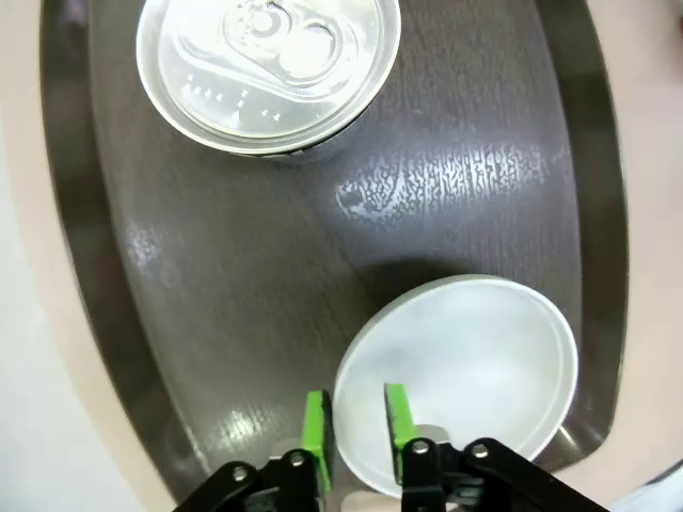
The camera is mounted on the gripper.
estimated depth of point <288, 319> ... 19.6 centimetres
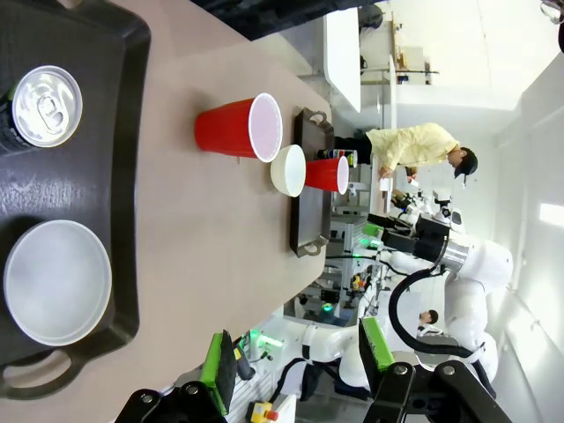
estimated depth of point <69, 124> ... 16.8 centimetres
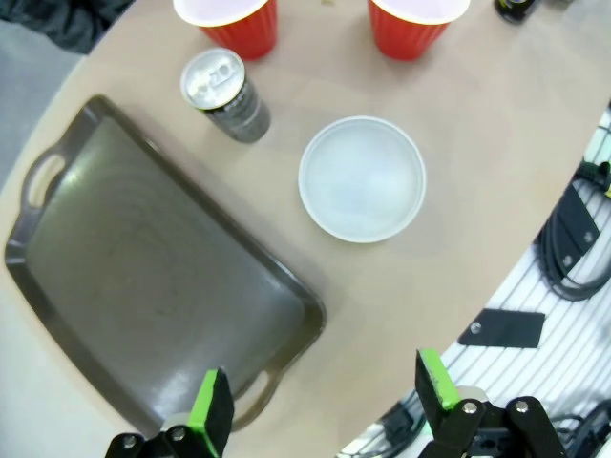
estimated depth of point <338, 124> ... 30.2 centimetres
